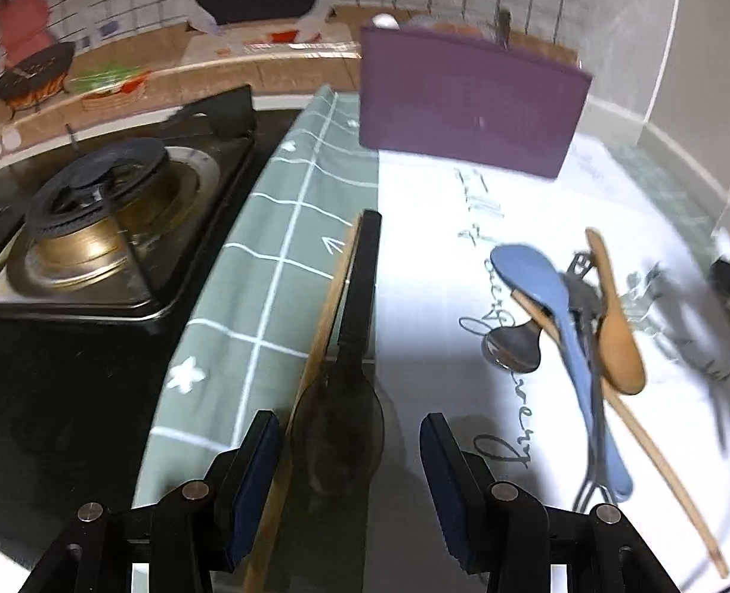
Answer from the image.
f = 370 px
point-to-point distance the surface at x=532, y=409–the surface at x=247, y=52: 46.6 cm
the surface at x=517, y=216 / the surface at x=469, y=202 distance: 3.6 cm
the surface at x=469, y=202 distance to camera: 24.5 cm
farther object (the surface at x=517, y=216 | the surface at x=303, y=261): the surface at x=517, y=216
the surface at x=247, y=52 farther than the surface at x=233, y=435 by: 24.5 cm
